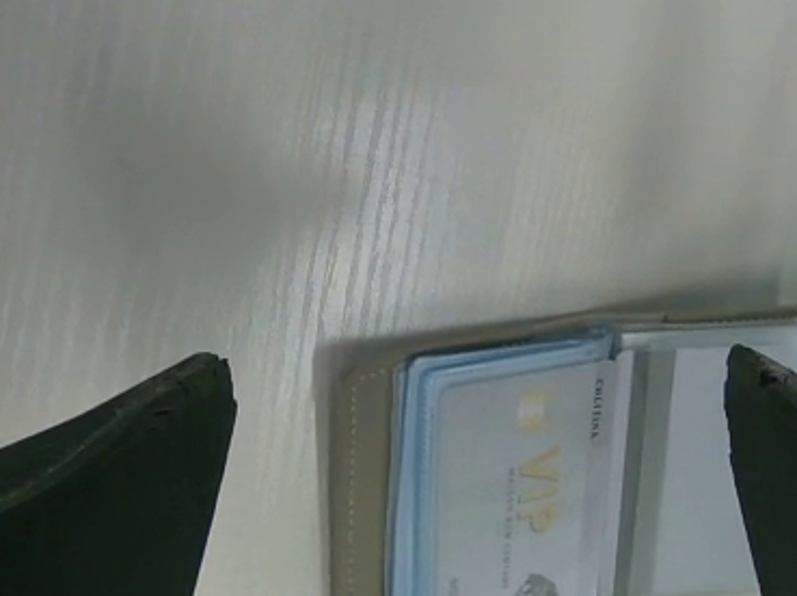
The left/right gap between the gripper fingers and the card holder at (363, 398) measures 3 cm left.
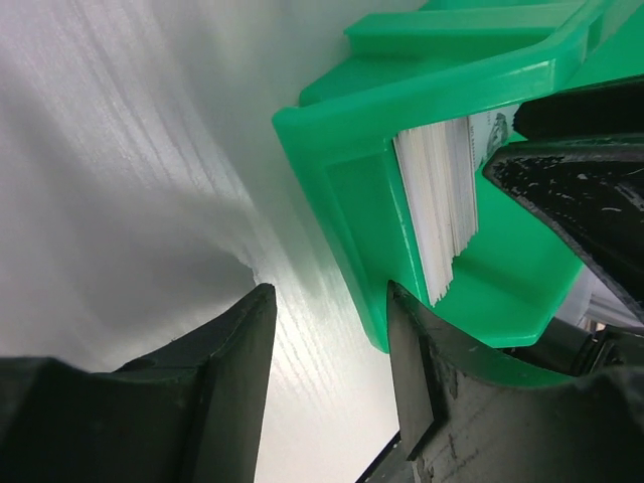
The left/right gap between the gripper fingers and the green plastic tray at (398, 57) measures 2 cm right.
